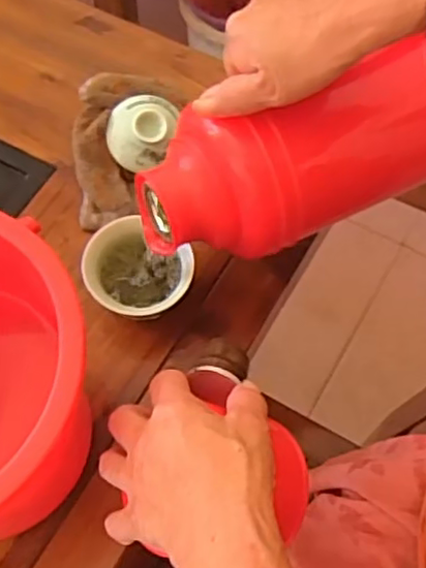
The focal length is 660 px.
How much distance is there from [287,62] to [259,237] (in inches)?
5.30

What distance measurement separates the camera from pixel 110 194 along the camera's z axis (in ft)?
2.02

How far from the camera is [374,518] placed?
1.524ft

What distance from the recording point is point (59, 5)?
0.76 m

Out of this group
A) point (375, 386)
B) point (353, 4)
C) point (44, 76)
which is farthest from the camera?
point (375, 386)

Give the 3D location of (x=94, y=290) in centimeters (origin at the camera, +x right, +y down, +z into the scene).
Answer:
(-9.7, 0.6, 53.9)

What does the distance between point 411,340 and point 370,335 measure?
0.255 feet

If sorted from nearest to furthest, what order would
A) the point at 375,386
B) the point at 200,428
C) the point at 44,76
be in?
the point at 200,428
the point at 44,76
the point at 375,386

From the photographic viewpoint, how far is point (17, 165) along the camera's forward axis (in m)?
0.66

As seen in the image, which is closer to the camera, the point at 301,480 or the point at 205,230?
the point at 301,480

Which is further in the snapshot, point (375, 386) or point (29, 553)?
point (375, 386)

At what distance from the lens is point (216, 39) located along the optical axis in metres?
1.42

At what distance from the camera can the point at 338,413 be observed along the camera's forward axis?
1254 millimetres

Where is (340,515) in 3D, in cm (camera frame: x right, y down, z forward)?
(9.4, 17.3, 48.9)

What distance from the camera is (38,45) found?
72.7cm

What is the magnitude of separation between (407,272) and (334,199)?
0.97m

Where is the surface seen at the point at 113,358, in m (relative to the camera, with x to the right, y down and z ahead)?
(-0.088, 0.066, 0.577)

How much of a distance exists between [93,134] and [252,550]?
17.41 inches

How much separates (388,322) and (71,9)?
89.0 cm

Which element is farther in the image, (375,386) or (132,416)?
(375,386)

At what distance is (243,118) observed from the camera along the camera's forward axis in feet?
1.49

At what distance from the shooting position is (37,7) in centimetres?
75.7

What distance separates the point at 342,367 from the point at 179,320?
774 mm
